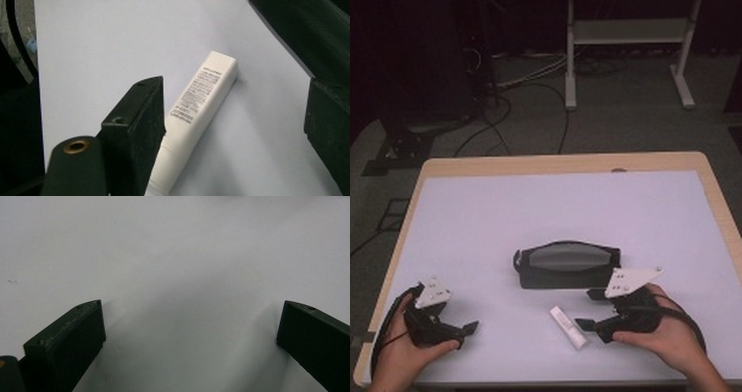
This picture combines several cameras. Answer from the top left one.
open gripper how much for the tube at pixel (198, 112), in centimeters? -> 2.2 cm
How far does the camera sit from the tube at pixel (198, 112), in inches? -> 5.7 in
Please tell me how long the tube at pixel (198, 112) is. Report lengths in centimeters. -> 8.7 cm
